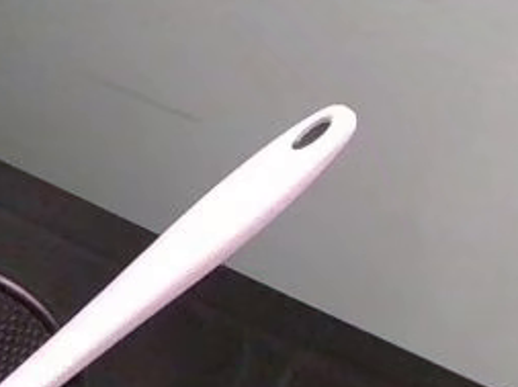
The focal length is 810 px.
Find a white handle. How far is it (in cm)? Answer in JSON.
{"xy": [261, 189], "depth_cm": 18.4}
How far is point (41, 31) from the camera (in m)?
0.778
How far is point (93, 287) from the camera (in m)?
0.396
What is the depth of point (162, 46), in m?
0.747
